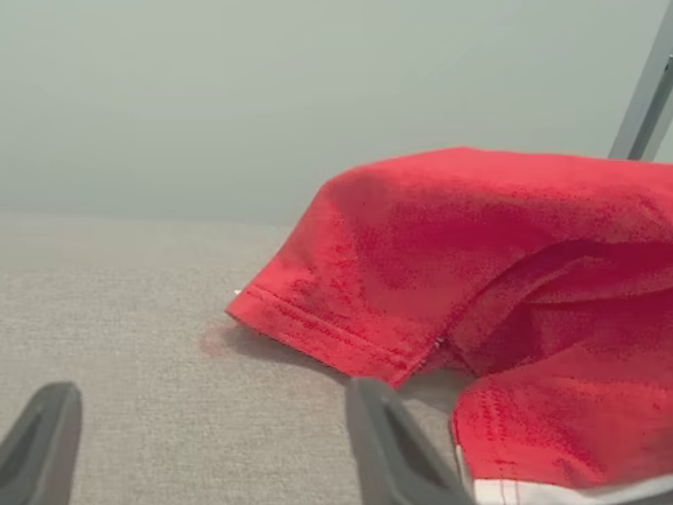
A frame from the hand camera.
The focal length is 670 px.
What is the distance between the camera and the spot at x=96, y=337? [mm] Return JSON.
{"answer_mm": 310}
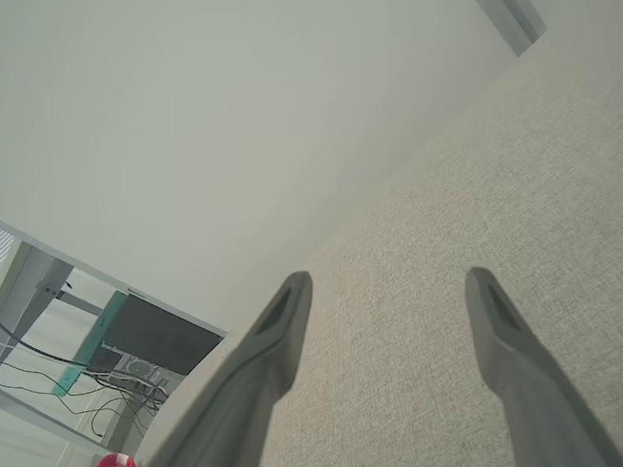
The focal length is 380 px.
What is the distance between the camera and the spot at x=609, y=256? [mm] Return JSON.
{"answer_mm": 169}
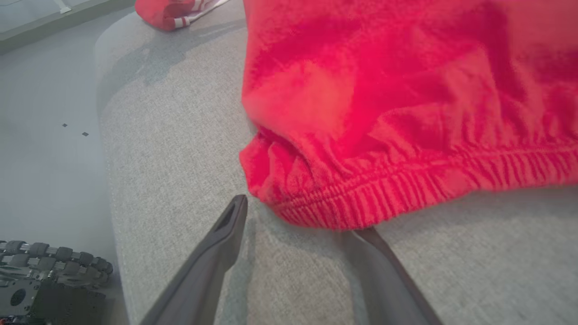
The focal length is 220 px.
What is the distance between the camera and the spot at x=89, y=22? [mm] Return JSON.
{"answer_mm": 1307}
